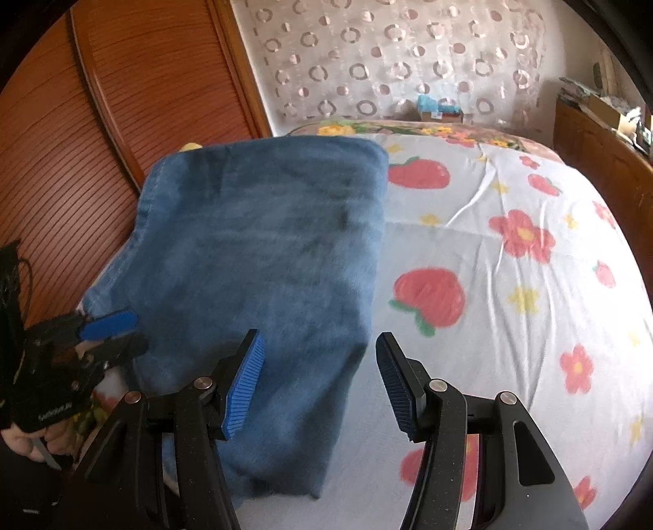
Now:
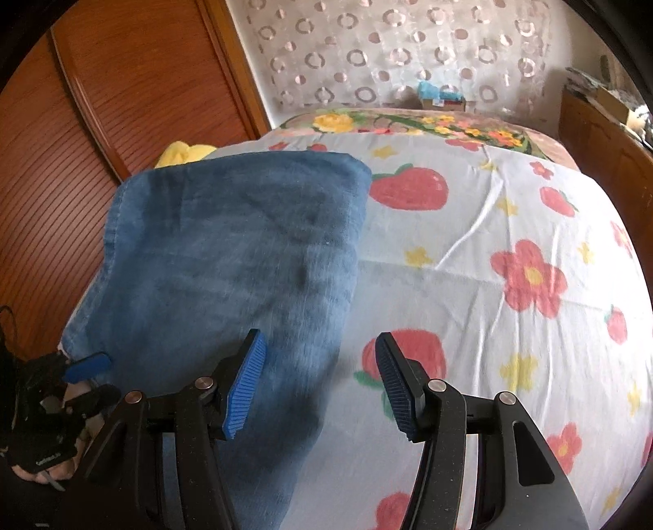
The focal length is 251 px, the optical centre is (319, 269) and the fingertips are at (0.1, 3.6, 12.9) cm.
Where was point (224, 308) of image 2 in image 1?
[273, 248]
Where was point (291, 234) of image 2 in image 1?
[330, 193]
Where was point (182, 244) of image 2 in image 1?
[223, 208]
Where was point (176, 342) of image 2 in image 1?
[221, 283]
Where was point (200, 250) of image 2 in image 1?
[243, 211]
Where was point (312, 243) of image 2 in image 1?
[349, 197]
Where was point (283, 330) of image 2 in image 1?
[332, 256]
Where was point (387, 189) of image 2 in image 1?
[400, 174]
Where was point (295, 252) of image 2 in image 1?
[336, 204]
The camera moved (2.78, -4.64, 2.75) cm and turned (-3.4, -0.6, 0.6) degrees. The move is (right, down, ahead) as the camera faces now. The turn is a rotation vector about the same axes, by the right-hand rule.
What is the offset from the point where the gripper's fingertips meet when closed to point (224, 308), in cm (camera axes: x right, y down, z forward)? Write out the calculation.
In image 1: (273, 248)
Lens distortion: small
Without the rotation = (273, 248) rotated by (3.4, 0.6, -0.6) degrees = (275, 233)
Parallax in y = 233 − 308 = -75 px
Pixels from centre = 233 − 269 = -36 px
Depth = (focal length × move down − pixels from centre × move ahead) / parallax = (251 × (-4.64) − (-36) × 2.75) / (-75) = (-1164.64 − (-99)) / (-75) = -1065.64 / (-75) = 14.2 cm
Right of the camera ≈ -5.7 cm
Down from the camera ≈ 2.3 cm
Offset = (right, down, depth) − fingertips = (-5.7, 2.3, 14.2) − (0.1, 3.6, 12.9) = (-5.8, -1.3, 1.3) cm
Between the fingers? no
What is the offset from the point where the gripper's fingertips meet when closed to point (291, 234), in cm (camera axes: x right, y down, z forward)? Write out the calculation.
In image 1: (330, 193)
Lens distortion: small
Without the rotation = (330, 193) rotated by (3.4, 0.6, -0.6) degrees = (332, 176)
Parallax in y = 176 − 234 = -58 px
Pixels from centre = 176 − 269 = -93 px
Depth = (focal length × move down − pixels from centre × move ahead) / parallax = (251 × (-4.64) − (-93) × 2.75) / (-58) = (-1164.64 − (-255.75)) / (-58) = -908.89 / (-58) = 15.7 cm
Right of the camera = (x − centre x) × depth / focal length = (291 − 319) × 15.7 / 251 = -1.8 cm
Down from the camera = (y − centre y) × depth / focal length = (234 − 269) × 15.7 / 251 = -2.2 cm
Offset = (right, down, depth) − fingertips = (-1.8, -2.2, 15.7) − (0.1, 3.6, 12.9) = (-1.9, -5.8, 2.8) cm
Between the fingers? no
